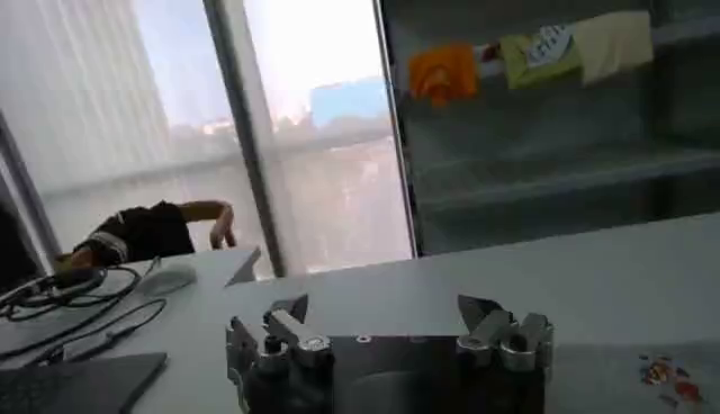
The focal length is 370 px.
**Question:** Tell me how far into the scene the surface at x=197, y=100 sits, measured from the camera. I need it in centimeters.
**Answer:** 173.3 cm

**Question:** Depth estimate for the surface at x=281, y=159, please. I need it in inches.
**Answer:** 69.2 in

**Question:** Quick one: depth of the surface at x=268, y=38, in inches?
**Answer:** 63.2 in

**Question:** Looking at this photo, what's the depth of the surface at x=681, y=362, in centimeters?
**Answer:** 30.9 cm

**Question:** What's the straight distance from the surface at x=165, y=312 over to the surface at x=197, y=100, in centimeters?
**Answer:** 141.1 cm

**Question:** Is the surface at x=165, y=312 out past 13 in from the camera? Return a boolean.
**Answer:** True

